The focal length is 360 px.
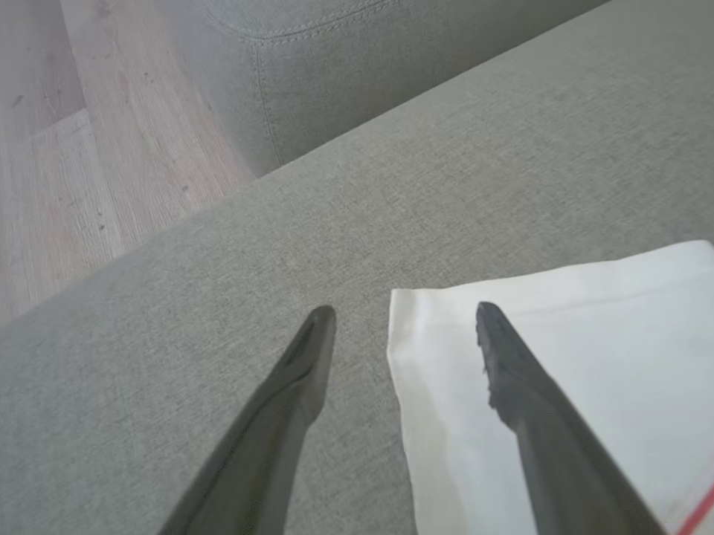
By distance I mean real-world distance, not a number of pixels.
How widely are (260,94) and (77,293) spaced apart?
221 mm

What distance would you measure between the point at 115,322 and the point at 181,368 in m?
0.050

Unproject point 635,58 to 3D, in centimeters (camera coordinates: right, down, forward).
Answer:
(15.6, -11.9, 18.7)

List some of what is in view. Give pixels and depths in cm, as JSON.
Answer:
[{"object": "wooden floor", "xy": [17, 148], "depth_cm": 82.9}]

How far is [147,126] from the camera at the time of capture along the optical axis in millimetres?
790

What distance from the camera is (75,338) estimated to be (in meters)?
0.185

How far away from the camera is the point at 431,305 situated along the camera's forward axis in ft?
0.472

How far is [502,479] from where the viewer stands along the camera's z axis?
0.360 ft

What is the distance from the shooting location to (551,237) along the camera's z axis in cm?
14.5

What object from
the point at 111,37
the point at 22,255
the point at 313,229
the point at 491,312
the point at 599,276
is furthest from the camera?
the point at 111,37

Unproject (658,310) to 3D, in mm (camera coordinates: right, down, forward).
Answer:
(111, 16, 119)

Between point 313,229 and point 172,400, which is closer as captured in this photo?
point 172,400

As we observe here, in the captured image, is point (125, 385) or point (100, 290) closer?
point (125, 385)

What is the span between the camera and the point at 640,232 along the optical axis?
0.136m

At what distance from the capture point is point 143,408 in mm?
155

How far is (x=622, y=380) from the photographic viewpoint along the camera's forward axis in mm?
113

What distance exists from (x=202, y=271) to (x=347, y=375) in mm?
92

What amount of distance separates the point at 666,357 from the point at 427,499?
9.7 cm
